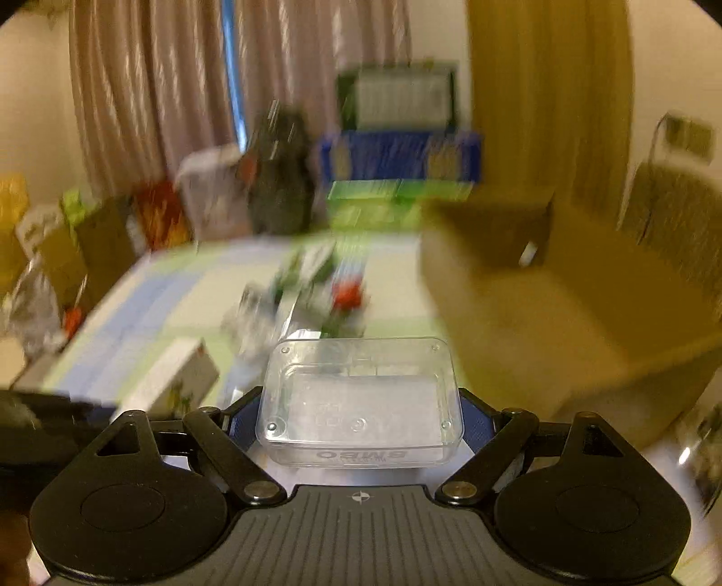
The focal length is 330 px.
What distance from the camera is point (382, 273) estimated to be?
20.04 inches

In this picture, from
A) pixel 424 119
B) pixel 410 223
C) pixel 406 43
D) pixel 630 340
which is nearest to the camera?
pixel 630 340

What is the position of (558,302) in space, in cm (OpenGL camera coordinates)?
(27.4, 1.4, -40.7)

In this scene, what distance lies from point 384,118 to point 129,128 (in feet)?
5.187

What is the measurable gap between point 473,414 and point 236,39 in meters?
1.708

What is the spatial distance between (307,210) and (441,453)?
0.578m

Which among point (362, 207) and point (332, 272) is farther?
point (362, 207)

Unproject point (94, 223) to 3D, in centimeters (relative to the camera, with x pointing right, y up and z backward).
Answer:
(-102.2, 34.3, -98.2)

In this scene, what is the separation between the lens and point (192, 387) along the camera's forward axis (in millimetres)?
213

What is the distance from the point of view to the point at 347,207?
1.937 feet

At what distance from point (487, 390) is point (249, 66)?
63.90 inches

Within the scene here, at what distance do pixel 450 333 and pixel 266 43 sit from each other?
1570 mm

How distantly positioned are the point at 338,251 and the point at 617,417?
0.494 metres

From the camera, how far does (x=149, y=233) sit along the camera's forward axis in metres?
0.608

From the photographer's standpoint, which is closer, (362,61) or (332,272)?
(332,272)

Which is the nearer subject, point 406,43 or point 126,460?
point 126,460

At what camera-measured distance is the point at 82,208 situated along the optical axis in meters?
1.043

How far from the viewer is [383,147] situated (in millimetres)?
517

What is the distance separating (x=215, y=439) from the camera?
75 millimetres

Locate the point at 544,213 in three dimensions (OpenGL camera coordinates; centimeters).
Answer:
(26.7, 14.2, -41.9)

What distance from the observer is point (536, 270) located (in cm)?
47.4

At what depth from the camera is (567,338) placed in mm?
352

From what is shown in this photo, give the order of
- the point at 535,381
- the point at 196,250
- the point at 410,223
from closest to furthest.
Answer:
the point at 535,381 → the point at 410,223 → the point at 196,250
